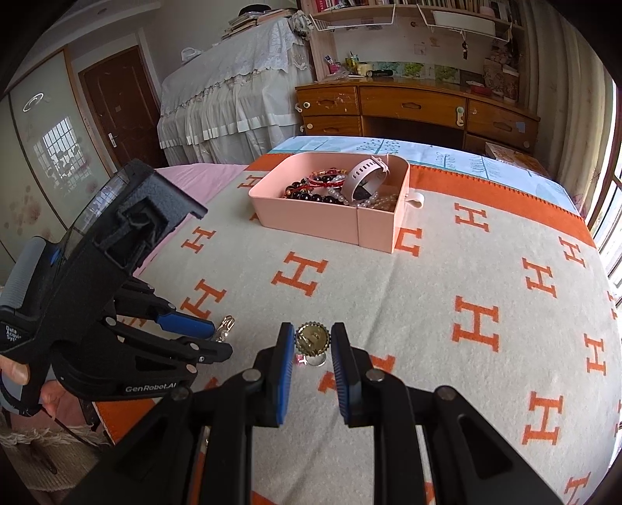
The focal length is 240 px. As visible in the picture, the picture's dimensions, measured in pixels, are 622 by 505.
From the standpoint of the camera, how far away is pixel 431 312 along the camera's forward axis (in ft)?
0.580

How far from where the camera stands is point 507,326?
0.487 feet

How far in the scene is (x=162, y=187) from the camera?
7.0 centimetres

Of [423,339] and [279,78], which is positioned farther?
[279,78]

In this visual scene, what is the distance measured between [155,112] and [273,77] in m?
2.439

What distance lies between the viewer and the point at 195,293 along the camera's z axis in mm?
240

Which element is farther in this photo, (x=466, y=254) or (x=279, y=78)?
(x=279, y=78)

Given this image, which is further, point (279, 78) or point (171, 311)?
point (279, 78)

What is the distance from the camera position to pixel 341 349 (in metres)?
0.092

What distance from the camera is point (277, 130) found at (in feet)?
3.752

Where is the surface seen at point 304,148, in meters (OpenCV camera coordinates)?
(-0.015, -0.250, 0.455)

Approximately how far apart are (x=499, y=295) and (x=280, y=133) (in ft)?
4.294

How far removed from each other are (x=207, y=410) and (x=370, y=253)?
0.666ft

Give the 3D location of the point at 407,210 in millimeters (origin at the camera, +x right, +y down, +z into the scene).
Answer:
(115, -69, 266)

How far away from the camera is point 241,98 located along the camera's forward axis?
3.446ft

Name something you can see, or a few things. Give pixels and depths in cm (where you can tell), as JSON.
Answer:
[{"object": "pink jewelry box", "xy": [331, 217], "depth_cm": 22.9}, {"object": "pink watch", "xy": [367, 176]}, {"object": "wooden desk", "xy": [416, 106], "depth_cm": 77.2}]

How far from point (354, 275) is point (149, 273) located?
279mm

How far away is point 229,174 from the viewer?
2.431 feet
